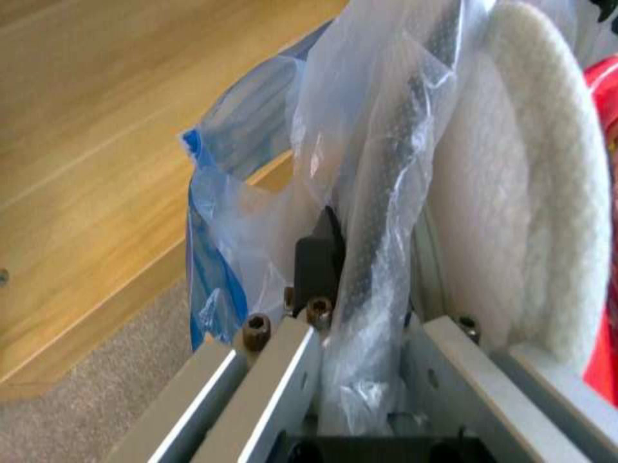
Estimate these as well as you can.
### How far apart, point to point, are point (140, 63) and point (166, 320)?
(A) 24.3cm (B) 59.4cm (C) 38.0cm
A

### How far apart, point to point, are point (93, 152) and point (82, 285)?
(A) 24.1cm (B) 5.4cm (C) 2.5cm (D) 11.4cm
D

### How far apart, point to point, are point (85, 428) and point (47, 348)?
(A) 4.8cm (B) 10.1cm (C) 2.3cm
B

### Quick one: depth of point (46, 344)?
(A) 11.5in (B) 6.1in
A

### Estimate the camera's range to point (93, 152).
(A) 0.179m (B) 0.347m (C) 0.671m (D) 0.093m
B

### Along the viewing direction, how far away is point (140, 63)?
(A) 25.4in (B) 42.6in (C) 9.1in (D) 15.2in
D

